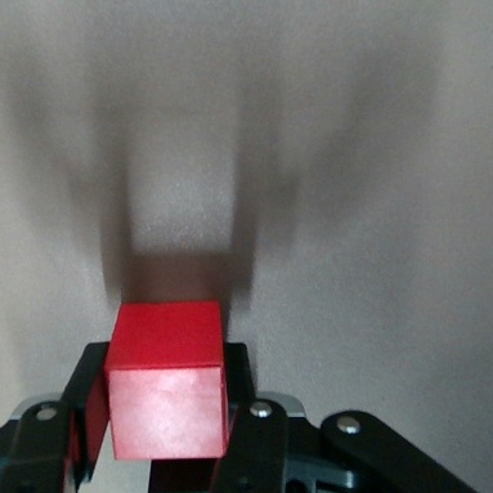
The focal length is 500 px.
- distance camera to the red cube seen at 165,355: 14 centimetres
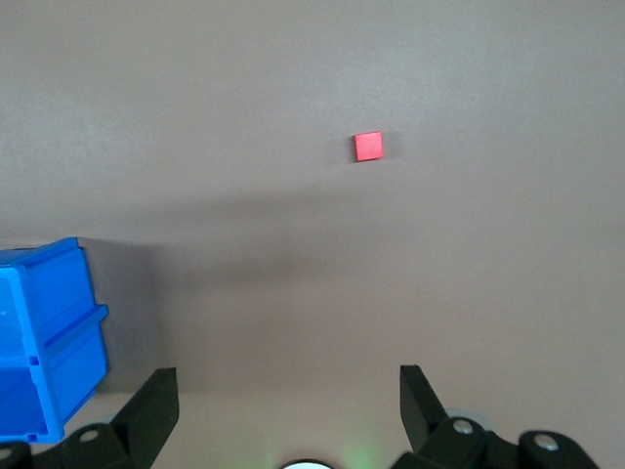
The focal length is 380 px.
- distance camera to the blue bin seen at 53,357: 50 centimetres
